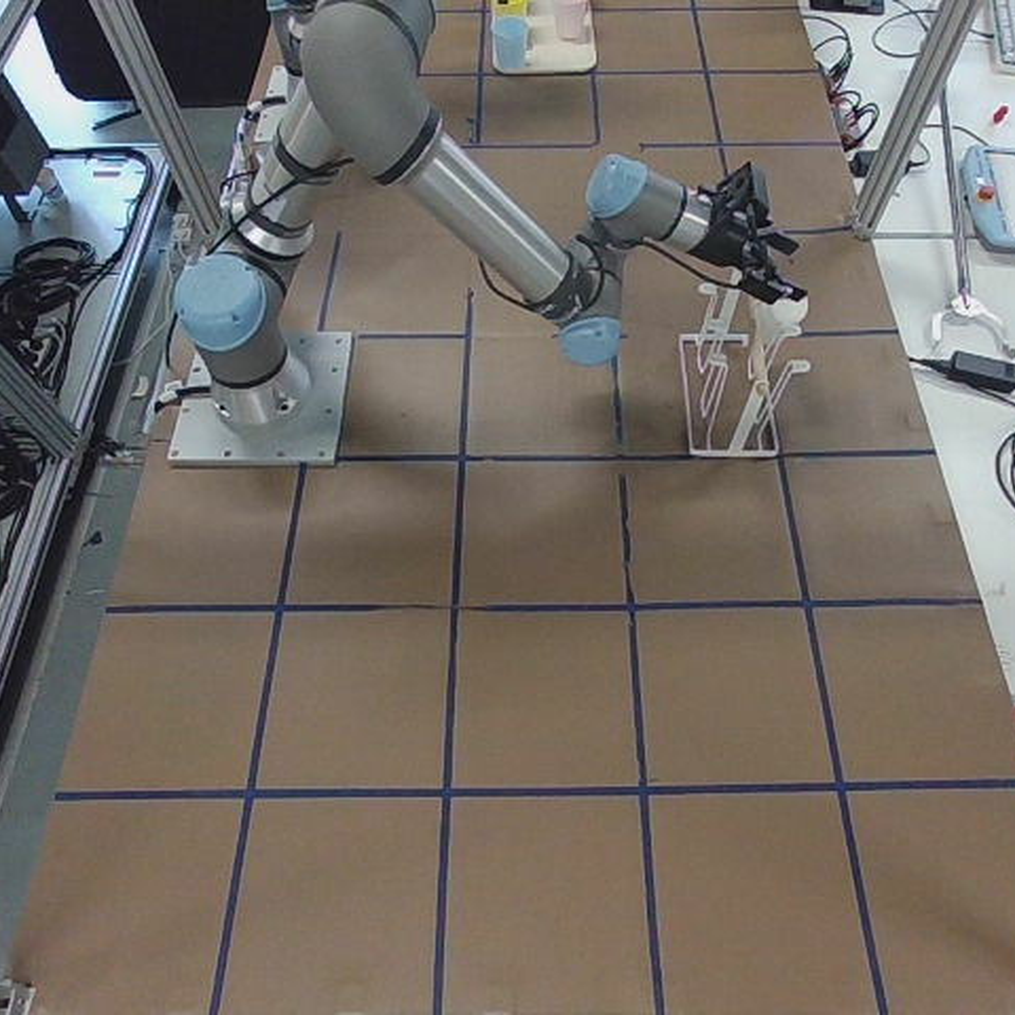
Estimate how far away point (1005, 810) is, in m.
0.928
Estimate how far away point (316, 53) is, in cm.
74.7
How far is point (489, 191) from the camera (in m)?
0.851
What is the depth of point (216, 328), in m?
1.021
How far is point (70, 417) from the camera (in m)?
2.012
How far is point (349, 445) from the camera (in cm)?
119.4
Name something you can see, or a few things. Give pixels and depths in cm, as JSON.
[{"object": "white wire cup rack", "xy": [728, 411], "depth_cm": 121.2}, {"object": "cream serving tray", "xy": [550, 51], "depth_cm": 168.7}, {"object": "black power adapter", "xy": [982, 368], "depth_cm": 132.5}, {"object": "blue teach pendant", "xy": [1011, 199], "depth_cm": 151.9}]
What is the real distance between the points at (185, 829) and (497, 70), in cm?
151.4
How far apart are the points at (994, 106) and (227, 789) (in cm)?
197.5
